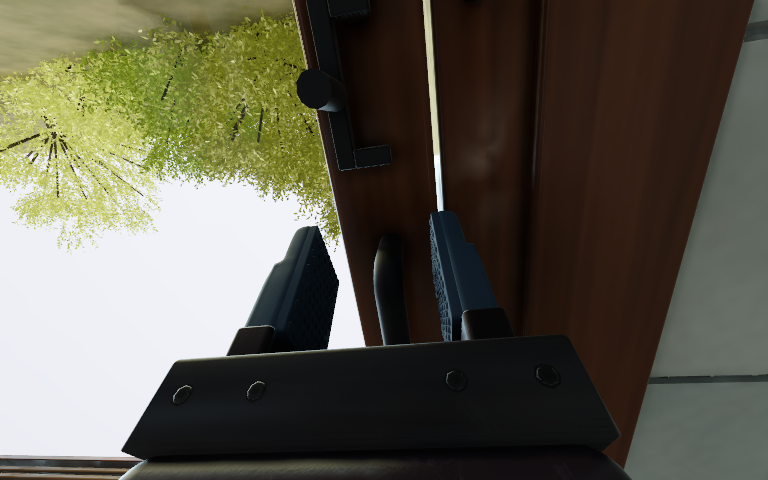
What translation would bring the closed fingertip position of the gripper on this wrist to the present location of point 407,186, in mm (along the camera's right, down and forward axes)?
(14, -33, 15)

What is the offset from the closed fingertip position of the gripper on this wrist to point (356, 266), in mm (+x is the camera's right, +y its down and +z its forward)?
(-14, 11, 35)

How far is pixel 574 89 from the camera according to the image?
0.120 meters

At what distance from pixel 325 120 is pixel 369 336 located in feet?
0.435

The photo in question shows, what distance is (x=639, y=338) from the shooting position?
0.534 ft

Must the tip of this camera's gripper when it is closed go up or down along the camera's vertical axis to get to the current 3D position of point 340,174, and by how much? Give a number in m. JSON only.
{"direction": "up", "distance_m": 0.039}

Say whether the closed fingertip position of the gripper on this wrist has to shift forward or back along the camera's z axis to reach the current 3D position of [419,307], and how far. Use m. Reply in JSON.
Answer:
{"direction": "forward", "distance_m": 0.042}

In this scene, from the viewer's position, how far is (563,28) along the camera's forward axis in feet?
0.368

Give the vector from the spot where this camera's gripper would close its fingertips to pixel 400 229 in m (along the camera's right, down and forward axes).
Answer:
(0.011, -0.011, 0.024)

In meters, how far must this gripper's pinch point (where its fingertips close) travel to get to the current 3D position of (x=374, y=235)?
0.028

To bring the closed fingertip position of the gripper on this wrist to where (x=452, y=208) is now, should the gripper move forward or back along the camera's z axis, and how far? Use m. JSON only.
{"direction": "forward", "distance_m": 0.023}

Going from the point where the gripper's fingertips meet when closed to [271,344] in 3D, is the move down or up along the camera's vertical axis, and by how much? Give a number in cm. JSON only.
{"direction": "down", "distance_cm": 2.4}

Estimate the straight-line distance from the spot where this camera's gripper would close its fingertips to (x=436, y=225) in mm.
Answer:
33

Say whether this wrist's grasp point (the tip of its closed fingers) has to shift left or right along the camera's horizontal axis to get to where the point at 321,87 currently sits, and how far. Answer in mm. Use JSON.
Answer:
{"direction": "left", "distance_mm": 19}

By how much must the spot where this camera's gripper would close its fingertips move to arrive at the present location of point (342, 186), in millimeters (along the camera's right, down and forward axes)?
(-20, -33, 18)

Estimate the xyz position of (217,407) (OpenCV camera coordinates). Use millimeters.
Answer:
(-36, 36, 61)

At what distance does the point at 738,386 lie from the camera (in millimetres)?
191

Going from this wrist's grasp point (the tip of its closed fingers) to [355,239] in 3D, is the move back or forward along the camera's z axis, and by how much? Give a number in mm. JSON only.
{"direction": "forward", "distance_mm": 29}
